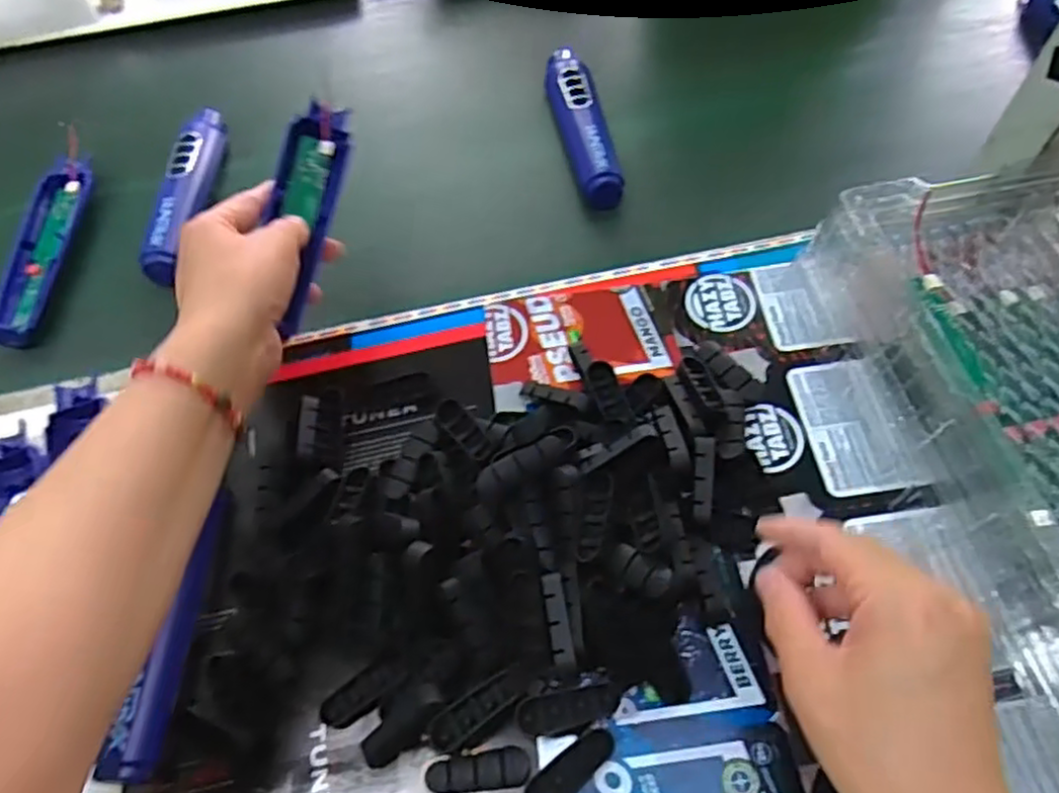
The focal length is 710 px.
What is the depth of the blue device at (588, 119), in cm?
55.9
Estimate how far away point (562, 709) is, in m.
0.320
